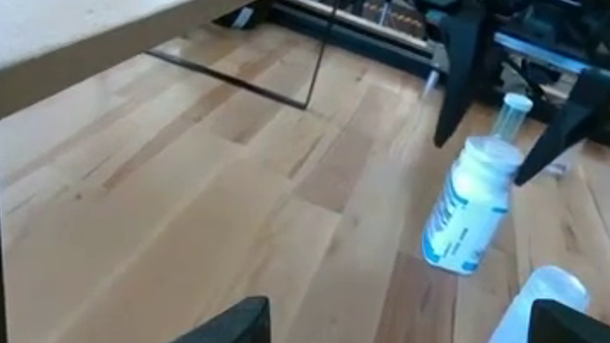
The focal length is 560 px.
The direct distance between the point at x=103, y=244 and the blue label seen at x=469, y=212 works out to 0.21 m.
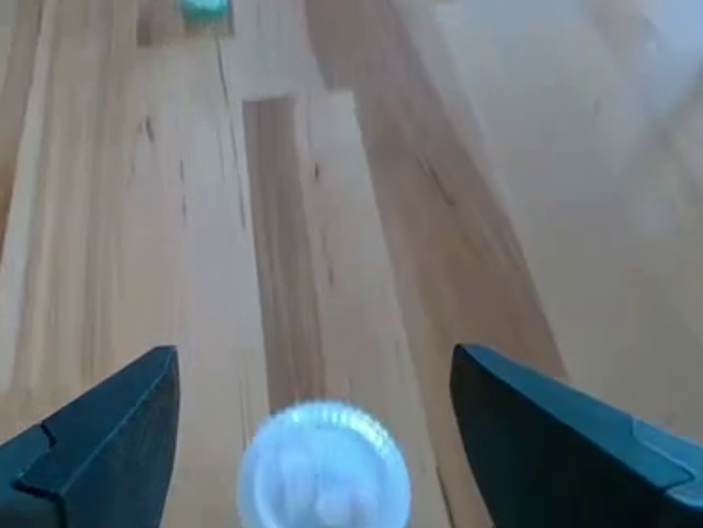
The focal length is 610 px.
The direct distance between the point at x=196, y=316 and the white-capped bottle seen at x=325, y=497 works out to 0.10 m.
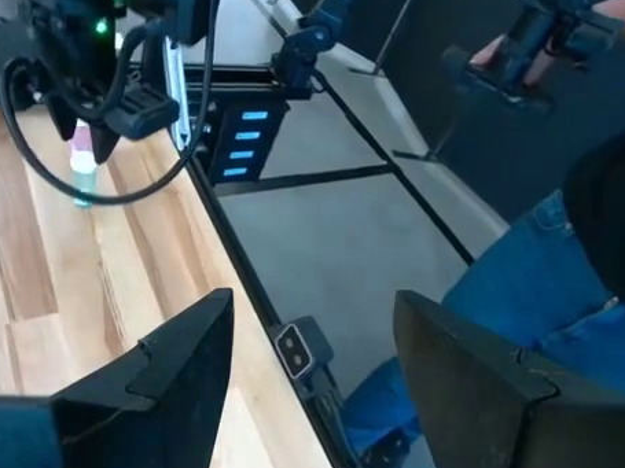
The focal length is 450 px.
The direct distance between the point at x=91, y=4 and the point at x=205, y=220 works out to 0.27 m.
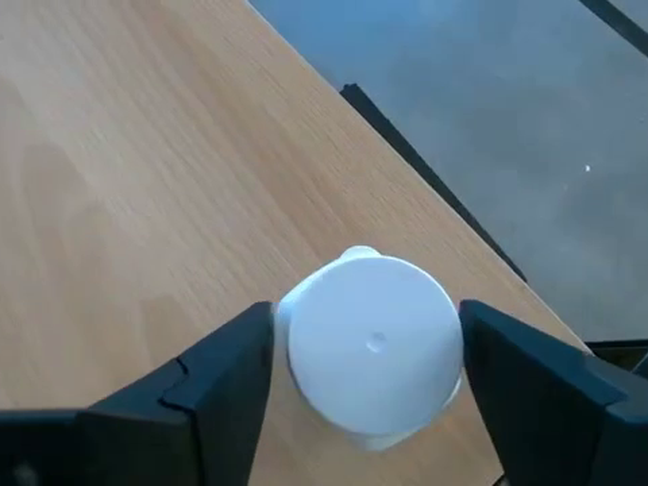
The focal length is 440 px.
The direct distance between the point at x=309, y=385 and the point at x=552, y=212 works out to 1.31 m.
